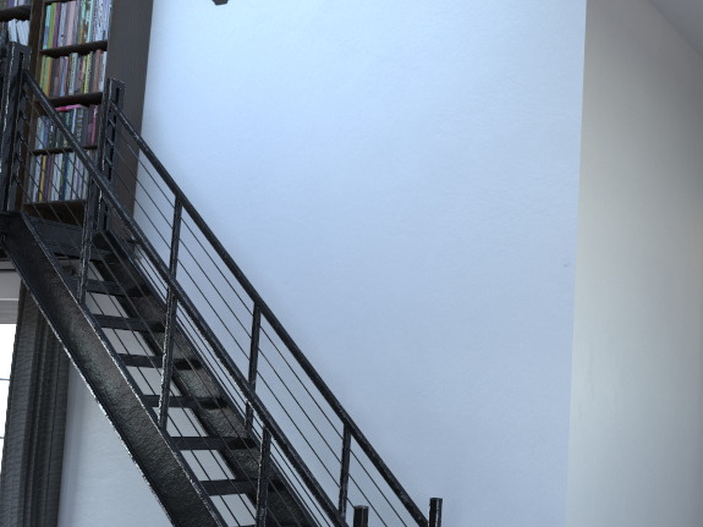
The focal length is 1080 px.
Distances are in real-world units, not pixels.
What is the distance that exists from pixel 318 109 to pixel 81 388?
2.07m

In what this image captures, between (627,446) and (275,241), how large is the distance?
78.7 inches

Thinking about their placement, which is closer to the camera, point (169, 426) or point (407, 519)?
point (407, 519)

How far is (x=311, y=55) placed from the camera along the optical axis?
5.52 metres

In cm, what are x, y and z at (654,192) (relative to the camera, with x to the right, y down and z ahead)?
(156, -36, 546)

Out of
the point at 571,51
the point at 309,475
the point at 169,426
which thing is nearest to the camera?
the point at 309,475

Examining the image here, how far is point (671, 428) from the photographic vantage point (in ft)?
18.5

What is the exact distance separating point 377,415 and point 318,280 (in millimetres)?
736

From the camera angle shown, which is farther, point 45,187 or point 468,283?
point 45,187

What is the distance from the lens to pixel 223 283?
563cm

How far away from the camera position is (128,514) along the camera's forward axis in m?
5.78

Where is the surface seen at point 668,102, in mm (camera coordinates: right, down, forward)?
(1687, -861, 5661)

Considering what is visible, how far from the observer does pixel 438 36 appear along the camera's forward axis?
511 cm

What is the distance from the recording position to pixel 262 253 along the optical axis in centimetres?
552

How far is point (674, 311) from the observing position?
570cm

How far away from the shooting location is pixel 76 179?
5.95 metres

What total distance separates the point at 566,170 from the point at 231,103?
197 cm

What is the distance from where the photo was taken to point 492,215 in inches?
190

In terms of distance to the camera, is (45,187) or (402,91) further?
(45,187)

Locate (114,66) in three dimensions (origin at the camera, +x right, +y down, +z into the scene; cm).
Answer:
(-127, -106, 595)

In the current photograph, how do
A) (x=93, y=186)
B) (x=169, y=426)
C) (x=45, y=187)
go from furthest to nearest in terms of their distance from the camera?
(x=45, y=187), (x=169, y=426), (x=93, y=186)

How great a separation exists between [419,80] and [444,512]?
201 centimetres

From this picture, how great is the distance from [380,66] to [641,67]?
1300mm
